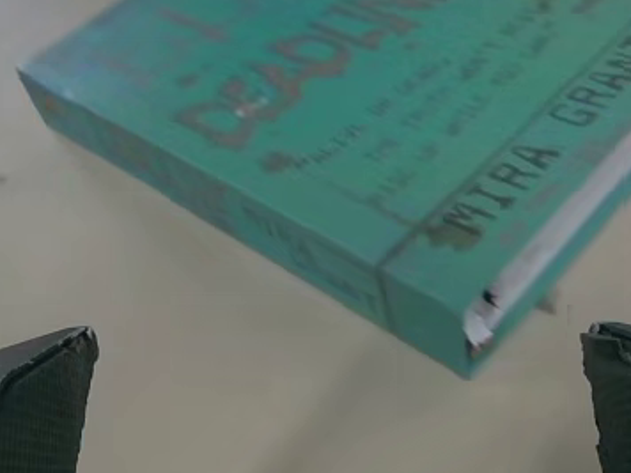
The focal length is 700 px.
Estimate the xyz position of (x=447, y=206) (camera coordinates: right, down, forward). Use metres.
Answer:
(0.039, -0.009, 0.210)

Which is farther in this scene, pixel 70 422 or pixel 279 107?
pixel 279 107

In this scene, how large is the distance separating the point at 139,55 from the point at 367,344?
18.3 cm

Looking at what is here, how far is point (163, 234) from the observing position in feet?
0.884

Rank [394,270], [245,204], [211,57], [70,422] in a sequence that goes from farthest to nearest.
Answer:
1. [211,57]
2. [245,204]
3. [394,270]
4. [70,422]

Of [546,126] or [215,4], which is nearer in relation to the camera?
[546,126]

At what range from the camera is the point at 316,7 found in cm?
31.4

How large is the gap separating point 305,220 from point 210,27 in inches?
5.68

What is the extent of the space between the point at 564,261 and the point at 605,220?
23mm

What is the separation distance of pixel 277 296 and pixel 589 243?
0.324 ft

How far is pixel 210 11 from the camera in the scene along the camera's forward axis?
331mm

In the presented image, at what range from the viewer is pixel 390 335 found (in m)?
0.209

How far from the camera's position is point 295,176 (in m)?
0.235

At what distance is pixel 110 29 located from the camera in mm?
338

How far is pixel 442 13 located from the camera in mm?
291

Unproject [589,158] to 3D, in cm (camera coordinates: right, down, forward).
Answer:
(8.0, -2.3, 21.1)

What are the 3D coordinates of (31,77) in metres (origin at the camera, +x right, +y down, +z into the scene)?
(-0.132, -0.074, 0.318)

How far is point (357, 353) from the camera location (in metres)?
0.207

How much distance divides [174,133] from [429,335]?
0.131 metres

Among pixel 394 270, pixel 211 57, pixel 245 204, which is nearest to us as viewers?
pixel 394 270

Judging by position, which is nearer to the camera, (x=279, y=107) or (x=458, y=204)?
(x=458, y=204)

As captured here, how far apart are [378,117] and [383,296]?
3.04 inches

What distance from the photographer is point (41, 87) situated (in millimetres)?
315
